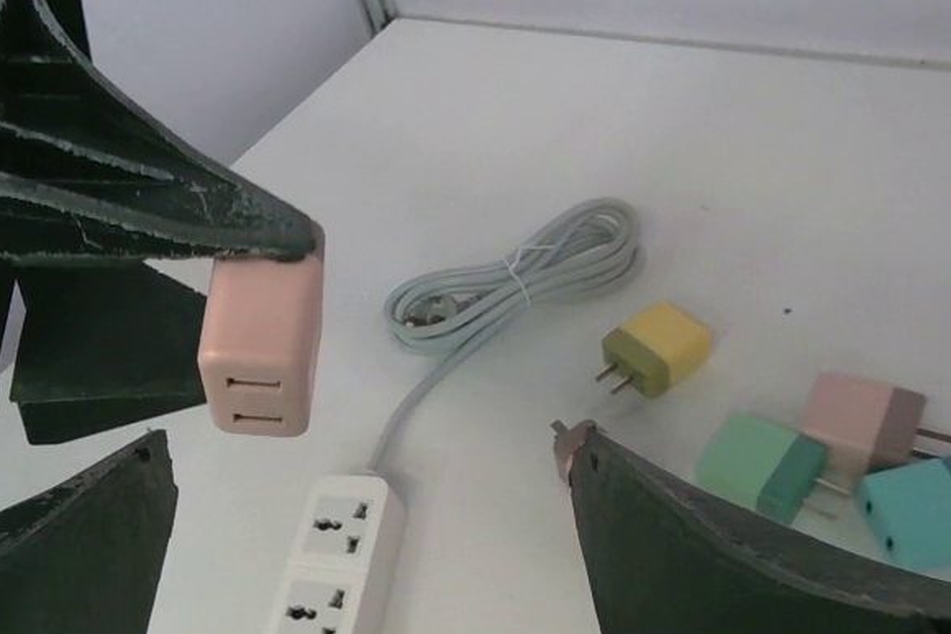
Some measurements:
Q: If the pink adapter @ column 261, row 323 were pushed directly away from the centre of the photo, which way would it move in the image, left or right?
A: Left
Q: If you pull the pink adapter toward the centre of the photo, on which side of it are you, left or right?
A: Right
